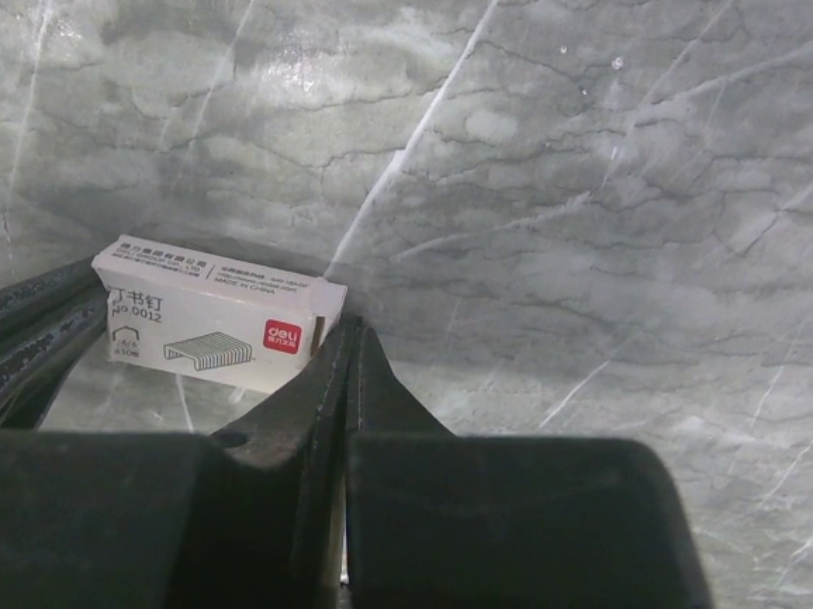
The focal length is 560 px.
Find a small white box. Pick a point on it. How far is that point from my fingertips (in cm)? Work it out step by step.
Where the fingertips would meet: pixel (354, 337), depth ≈ 14.9 cm
Small white box: pixel (190, 312), depth ≈ 13.2 cm
Forward = object depth - fingertip depth = 13.2 - 14.9 = -1.7 cm
Right of the fingertips ≈ -3.9 cm
Down from the fingertips ≈ -0.8 cm
Total distance = sqrt(forward^2 + right^2 + down^2) = sqrt((-1.7)^2 + (-3.9)^2 + (-0.8)^2) = 4.3 cm
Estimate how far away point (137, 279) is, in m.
0.129
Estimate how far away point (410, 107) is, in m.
0.112
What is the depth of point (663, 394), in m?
0.149
